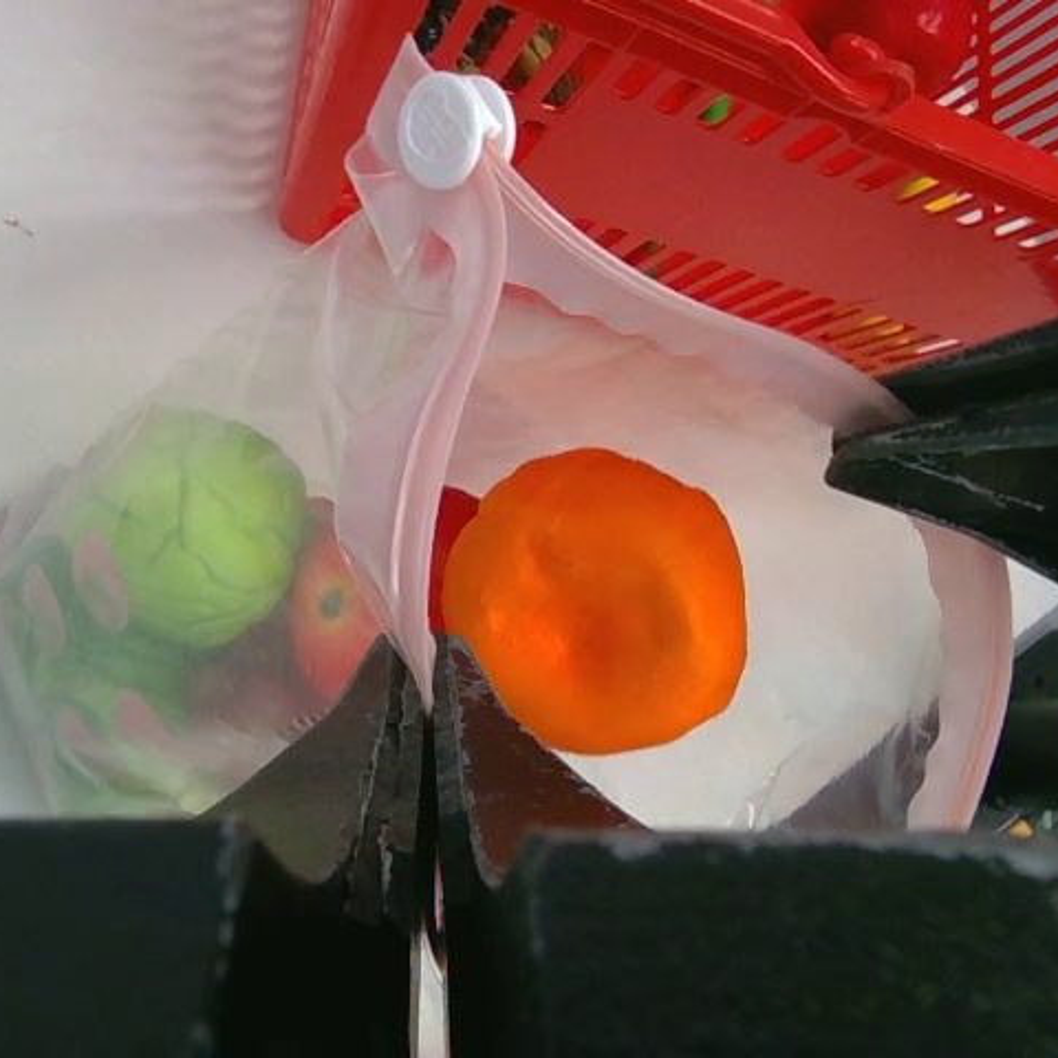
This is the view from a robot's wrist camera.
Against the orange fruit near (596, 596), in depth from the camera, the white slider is closer.
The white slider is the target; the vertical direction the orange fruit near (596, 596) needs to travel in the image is up.
